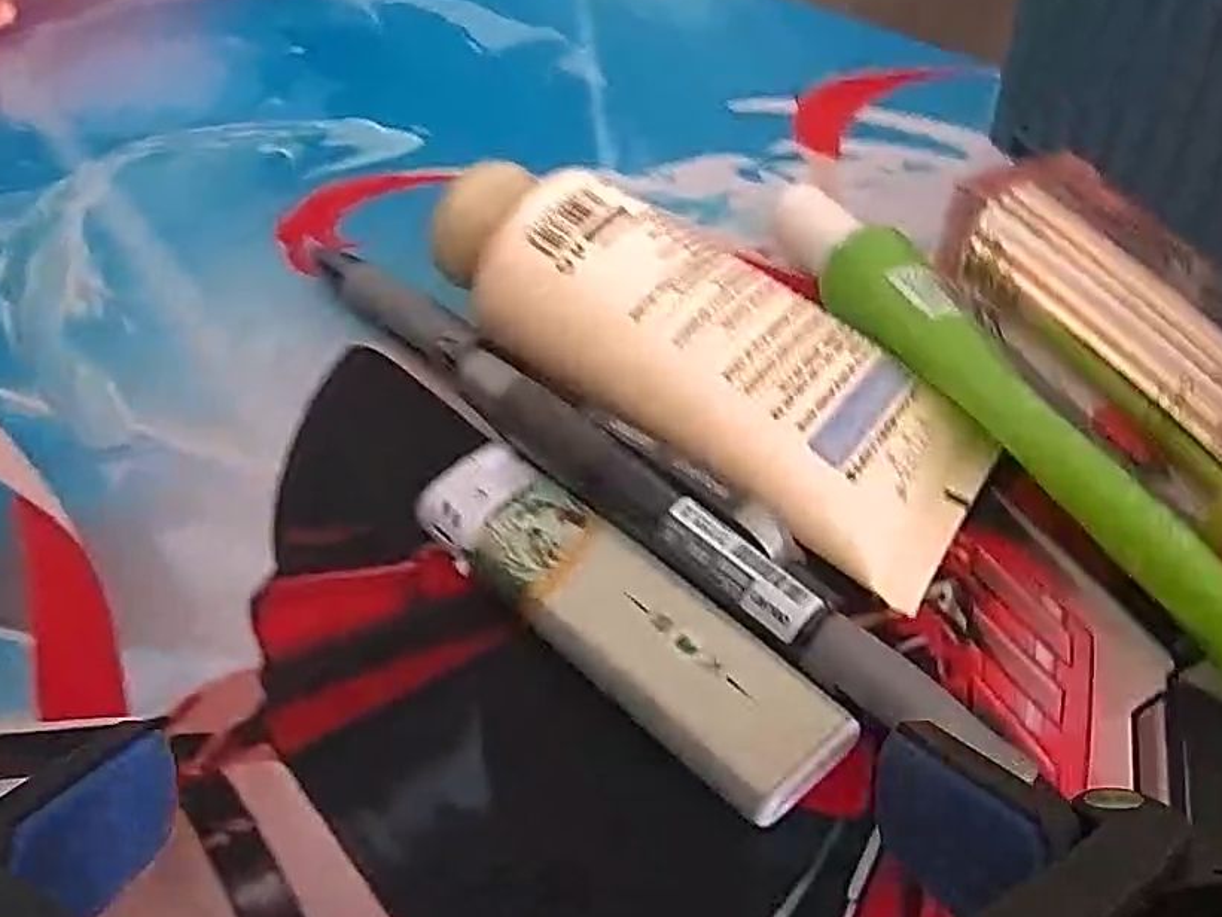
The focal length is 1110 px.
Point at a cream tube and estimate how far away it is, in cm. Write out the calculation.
Location: (605, 295)
Edges: (449, 189), (958, 523)
Span in the image = √((958 - 449)² + (523 - 189)²) = 609 px
Actual span ≈ 11.8 cm
Depth = focal length × actual span / span in the image = 1110 × 11.8 / 609 = 21.5 cm
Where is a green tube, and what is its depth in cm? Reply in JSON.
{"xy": [877, 282], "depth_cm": 21.3}
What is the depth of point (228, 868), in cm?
14.9
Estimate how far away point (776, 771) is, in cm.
14.8
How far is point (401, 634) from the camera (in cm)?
18.0
